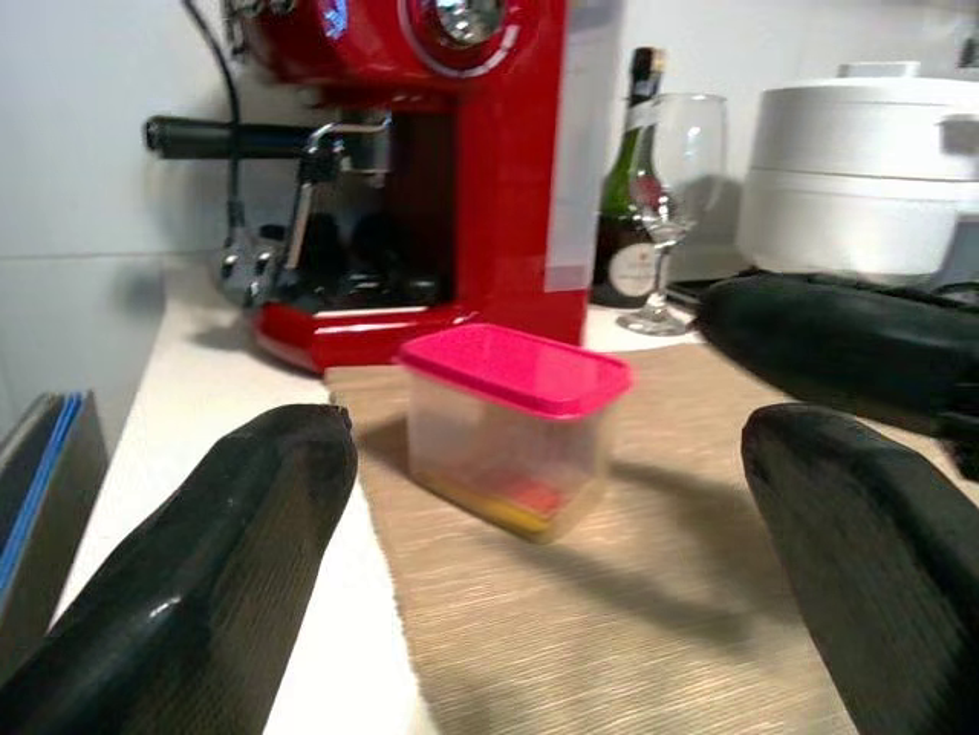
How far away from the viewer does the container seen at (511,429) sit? About 253 mm.
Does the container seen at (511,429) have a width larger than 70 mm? Yes.
